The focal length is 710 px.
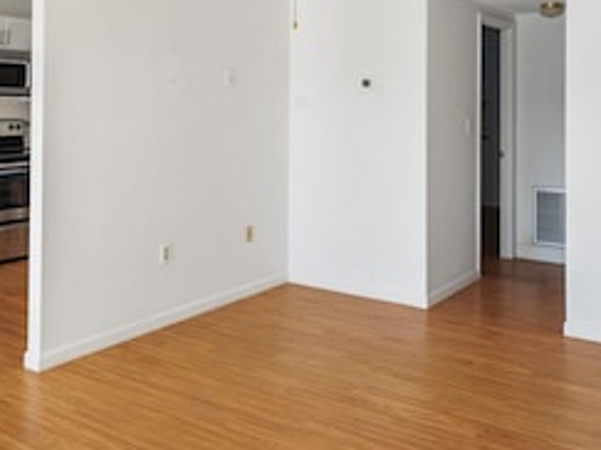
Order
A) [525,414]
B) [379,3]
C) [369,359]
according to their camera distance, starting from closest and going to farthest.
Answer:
[525,414] → [369,359] → [379,3]

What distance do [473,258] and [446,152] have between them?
3.45 ft

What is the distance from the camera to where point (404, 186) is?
489 centimetres

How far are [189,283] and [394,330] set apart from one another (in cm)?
133

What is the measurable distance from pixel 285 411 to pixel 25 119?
4538mm

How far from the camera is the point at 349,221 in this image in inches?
204

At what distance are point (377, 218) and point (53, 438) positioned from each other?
2689 millimetres

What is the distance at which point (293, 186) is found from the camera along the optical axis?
5.44 metres

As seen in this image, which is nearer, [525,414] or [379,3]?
[525,414]

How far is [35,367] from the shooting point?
375cm

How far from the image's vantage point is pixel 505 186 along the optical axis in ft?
20.9

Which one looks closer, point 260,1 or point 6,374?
point 6,374

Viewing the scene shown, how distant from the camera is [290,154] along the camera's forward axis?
541 cm

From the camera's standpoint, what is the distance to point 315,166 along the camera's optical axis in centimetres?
531

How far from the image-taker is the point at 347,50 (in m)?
4.99

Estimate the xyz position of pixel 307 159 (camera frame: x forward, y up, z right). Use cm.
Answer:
(533, 52, 6)

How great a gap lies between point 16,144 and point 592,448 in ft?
18.0

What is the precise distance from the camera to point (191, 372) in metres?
3.79

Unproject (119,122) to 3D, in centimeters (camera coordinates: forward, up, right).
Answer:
(400, 60, -104)

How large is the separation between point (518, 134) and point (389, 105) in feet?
6.30

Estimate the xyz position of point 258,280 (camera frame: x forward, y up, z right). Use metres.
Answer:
(5.26, -0.37, -0.31)

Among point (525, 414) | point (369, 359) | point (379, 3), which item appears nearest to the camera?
point (525, 414)
